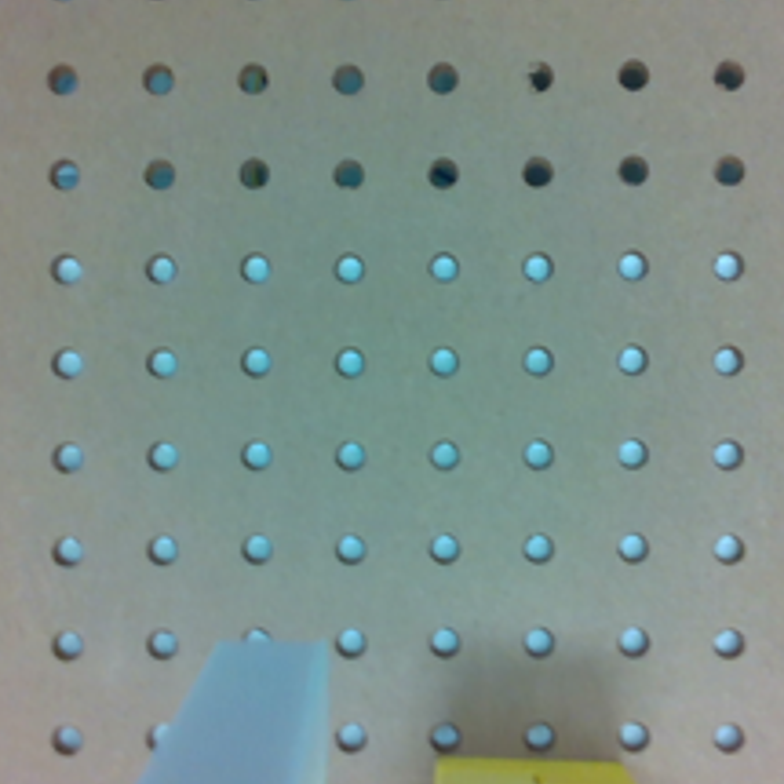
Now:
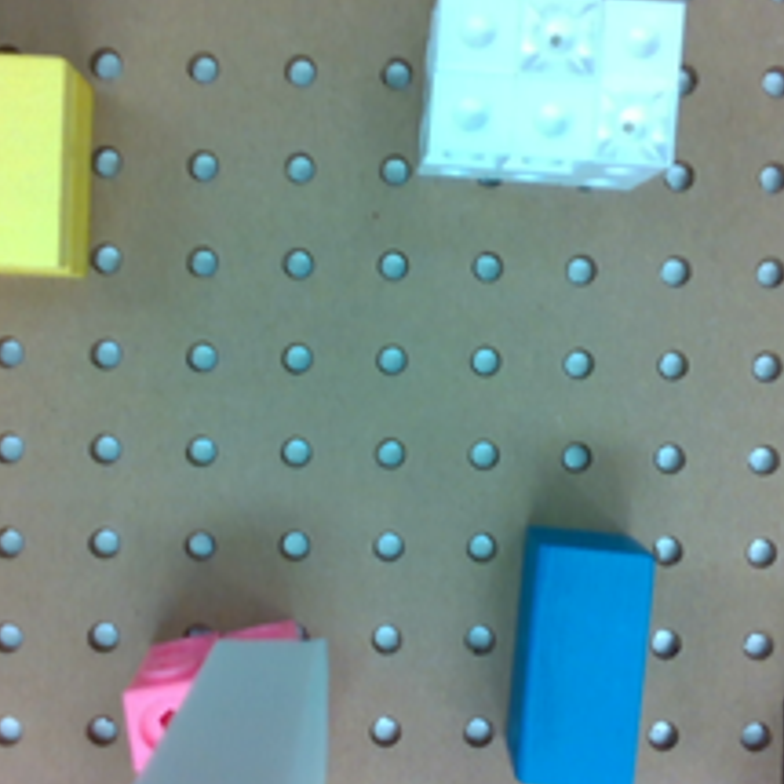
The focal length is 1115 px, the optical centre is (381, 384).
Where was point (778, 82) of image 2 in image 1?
out of view
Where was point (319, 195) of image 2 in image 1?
out of view
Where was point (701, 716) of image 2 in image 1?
out of view
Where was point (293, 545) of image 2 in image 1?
out of view
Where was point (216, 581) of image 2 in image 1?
out of view
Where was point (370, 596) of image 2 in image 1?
out of view
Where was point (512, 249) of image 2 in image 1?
out of view
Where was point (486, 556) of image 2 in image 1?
out of view
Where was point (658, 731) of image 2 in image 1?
out of view
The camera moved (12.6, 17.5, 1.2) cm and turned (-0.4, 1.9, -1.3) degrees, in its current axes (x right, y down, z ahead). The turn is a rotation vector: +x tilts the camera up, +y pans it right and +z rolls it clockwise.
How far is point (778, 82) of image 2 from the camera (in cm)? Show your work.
Same point in image 1: out of view, so can't triangulate
Depth ≈ 29.8 cm
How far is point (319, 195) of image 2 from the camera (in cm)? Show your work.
Same point in image 1: out of view, so can't triangulate
Depth ≈ 29.2 cm
